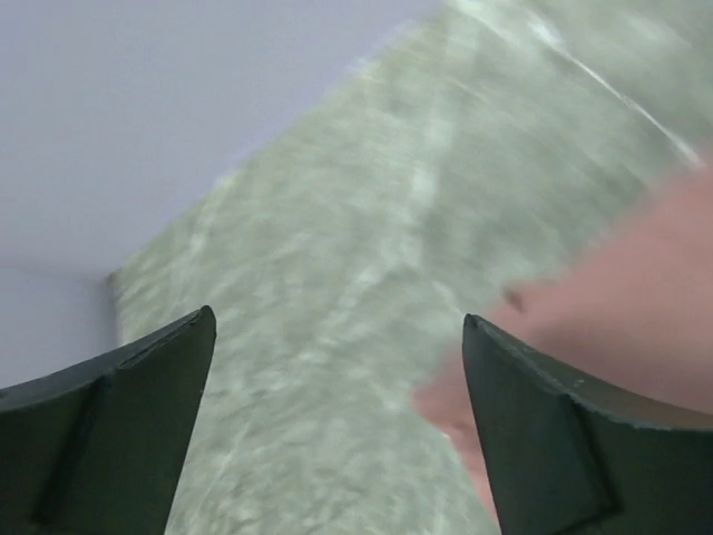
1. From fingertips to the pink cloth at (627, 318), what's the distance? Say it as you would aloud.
fourteen centimetres
